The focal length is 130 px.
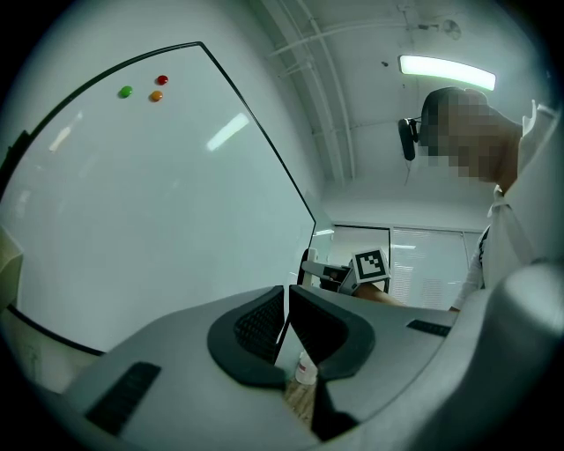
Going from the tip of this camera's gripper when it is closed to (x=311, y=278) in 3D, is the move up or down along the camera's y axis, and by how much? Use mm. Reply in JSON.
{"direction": "down", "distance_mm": 82}

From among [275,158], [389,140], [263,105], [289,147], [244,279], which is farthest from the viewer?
[389,140]

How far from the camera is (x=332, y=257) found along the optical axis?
2.16 metres

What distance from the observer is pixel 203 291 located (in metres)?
0.32

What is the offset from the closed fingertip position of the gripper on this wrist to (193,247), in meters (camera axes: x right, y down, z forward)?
(-0.244, 0.006, 0.197)

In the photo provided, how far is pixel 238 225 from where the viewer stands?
43.4 centimetres

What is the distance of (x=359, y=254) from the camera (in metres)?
0.25

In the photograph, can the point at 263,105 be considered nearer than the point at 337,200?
Yes

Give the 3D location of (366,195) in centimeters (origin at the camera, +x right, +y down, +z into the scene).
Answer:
(164.9, -57.2, 237.3)

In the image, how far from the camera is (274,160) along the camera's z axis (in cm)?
58.2

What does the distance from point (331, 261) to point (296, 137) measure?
196.9 cm

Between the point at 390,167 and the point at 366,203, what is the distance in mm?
967

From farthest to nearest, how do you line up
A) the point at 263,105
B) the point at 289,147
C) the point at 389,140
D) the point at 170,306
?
the point at 389,140
the point at 289,147
the point at 263,105
the point at 170,306

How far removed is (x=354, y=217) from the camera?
2.32m

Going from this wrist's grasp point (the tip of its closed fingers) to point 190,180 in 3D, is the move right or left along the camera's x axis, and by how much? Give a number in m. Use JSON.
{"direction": "left", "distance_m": 0.247}

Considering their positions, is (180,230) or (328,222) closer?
(180,230)

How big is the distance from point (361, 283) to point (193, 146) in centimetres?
51.6

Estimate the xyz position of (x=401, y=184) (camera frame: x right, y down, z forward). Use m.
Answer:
(2.386, -0.813, 2.108)

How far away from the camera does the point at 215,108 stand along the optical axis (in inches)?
12.33

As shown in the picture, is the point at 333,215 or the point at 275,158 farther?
the point at 333,215

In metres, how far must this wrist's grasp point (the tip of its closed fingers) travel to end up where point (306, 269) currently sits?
0.22

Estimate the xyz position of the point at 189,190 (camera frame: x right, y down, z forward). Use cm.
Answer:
(-23.9, -8.7, 29.4)

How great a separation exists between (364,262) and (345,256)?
2083mm

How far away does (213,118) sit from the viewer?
12.46 inches

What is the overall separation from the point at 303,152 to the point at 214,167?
5.712 ft

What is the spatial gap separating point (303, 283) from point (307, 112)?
8.109ft

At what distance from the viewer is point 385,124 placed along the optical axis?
1533 mm
